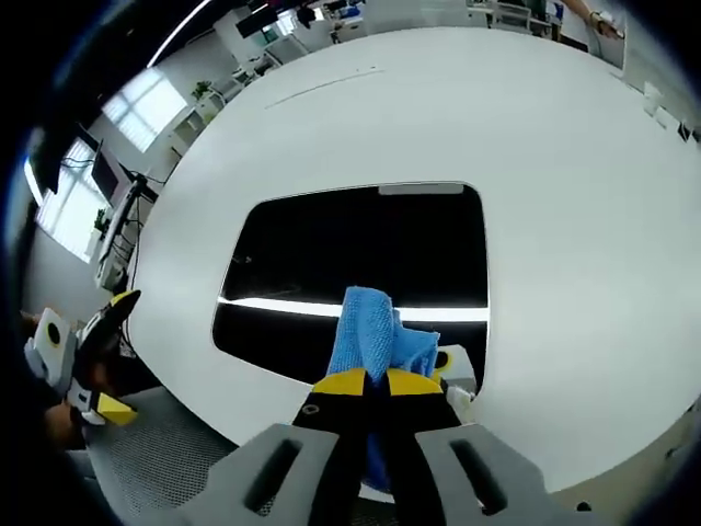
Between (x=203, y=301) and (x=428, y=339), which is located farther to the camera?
(x=203, y=301)

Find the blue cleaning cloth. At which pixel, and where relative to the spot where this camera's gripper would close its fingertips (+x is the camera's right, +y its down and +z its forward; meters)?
(378, 334), offset (-0.004, -0.024, -0.023)

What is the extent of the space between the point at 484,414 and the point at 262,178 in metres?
0.303

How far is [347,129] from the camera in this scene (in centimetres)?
22.9

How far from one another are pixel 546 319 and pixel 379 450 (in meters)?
0.120

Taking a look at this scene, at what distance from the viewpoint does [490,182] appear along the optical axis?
0.152 m

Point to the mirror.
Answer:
[362, 274]

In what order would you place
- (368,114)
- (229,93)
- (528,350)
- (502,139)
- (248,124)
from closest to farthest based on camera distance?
(528,350), (502,139), (368,114), (248,124), (229,93)

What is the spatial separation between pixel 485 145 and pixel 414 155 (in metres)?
0.070

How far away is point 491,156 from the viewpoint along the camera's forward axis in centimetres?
16.1

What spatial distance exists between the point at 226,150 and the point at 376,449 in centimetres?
46.2

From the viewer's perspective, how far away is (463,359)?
0.112 meters

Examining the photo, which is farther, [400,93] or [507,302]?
[400,93]

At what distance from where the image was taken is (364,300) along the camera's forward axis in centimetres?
11.8

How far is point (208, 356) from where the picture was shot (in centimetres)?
16.9

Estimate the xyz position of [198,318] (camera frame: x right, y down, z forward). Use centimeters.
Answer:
(-16.8, 5.3, 19.0)

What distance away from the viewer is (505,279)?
12.3 centimetres

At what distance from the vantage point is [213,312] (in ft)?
0.602

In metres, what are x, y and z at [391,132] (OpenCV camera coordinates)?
(0.030, -0.138, 0.206)
